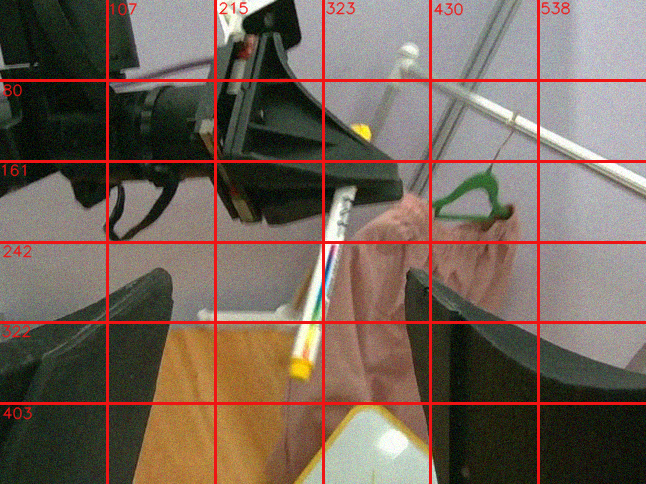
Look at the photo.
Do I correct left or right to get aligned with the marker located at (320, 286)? right
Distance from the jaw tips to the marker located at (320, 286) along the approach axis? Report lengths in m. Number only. 0.029
